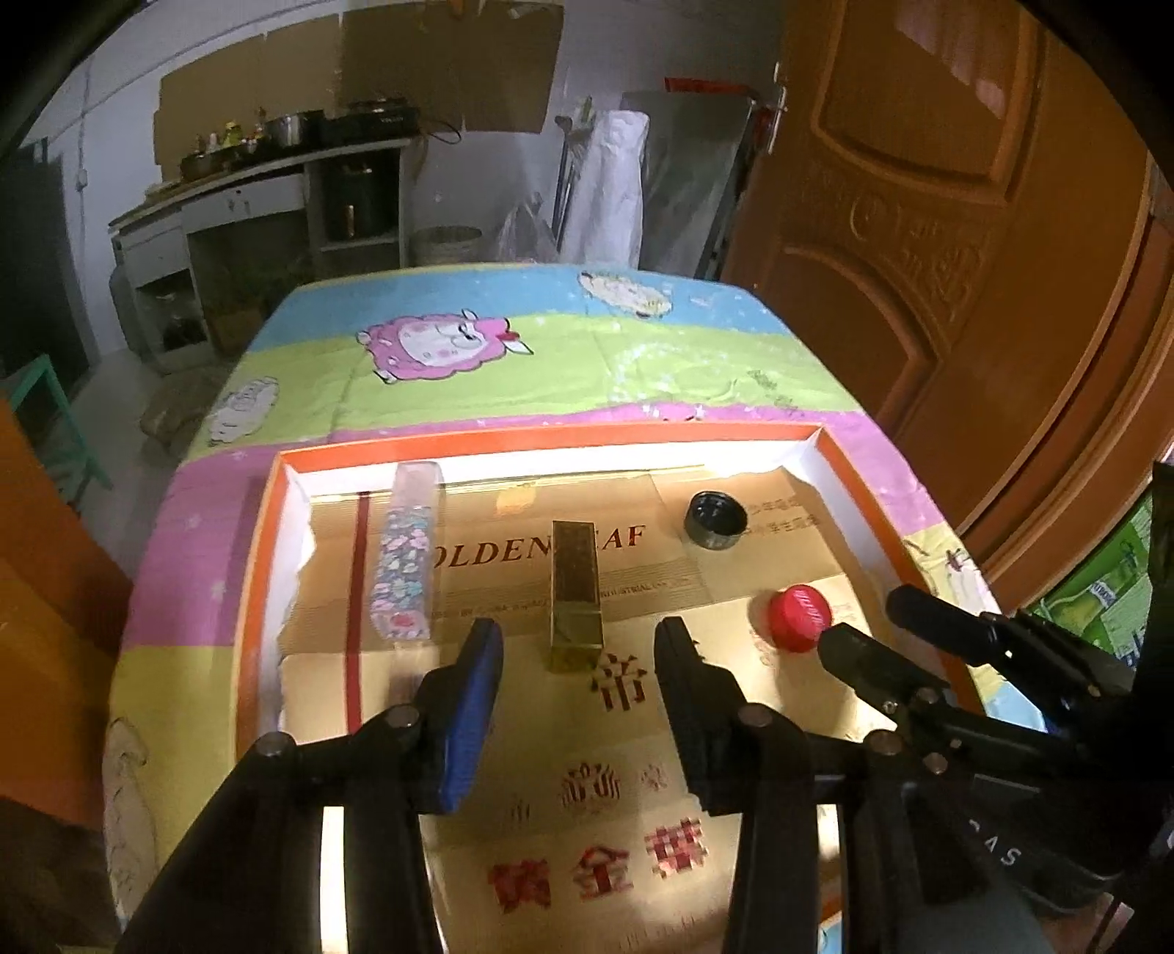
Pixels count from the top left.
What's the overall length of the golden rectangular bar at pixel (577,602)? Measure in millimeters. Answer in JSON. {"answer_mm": 61}
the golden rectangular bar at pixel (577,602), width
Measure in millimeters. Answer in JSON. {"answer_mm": 17}
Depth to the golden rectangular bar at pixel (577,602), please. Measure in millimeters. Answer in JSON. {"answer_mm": 159}
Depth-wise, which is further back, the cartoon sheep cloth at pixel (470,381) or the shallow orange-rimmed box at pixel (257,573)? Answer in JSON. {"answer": "cartoon sheep cloth"}
